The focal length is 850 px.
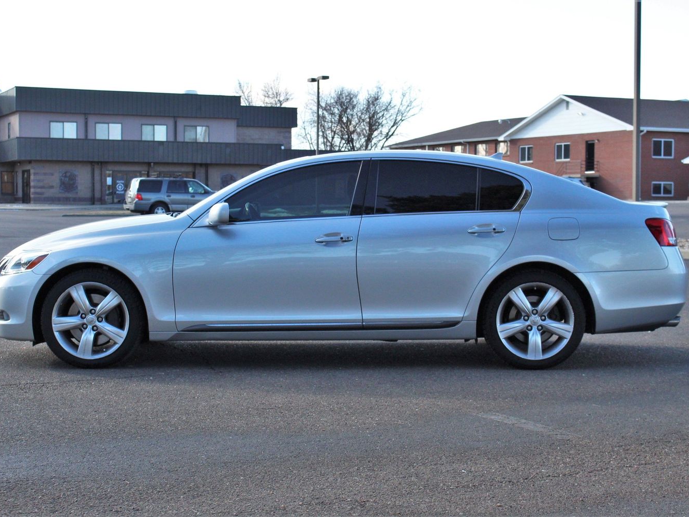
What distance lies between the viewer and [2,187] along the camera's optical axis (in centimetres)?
5848

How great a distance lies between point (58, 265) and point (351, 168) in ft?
7.58

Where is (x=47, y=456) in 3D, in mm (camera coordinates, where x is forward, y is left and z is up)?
(4305, 1504, -1001)

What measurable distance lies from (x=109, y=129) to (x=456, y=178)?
2070 inches

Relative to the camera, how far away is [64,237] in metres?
6.49

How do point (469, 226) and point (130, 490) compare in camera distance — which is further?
point (469, 226)

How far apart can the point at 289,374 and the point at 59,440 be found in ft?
6.71

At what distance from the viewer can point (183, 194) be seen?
120 ft

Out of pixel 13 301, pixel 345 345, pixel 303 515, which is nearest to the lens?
pixel 303 515

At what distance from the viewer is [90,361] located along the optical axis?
6.32 metres

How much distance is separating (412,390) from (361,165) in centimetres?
181

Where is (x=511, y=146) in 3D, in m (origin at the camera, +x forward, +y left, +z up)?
(70.25, -13.75, 9.22)

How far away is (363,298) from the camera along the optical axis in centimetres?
630

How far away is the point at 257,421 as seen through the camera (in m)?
4.99

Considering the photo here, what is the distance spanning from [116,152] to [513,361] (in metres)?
50.9

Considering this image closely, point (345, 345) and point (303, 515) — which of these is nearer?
point (303, 515)

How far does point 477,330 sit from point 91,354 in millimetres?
2890

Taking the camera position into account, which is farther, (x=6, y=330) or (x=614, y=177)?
(x=614, y=177)

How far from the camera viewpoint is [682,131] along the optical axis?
61.1 meters

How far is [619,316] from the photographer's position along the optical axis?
6.46 m

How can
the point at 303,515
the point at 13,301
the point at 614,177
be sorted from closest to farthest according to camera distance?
1. the point at 303,515
2. the point at 13,301
3. the point at 614,177

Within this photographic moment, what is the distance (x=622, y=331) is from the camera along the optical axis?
21.4 ft

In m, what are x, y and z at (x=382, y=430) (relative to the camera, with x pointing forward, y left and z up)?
(4.83, -0.22, -0.97)
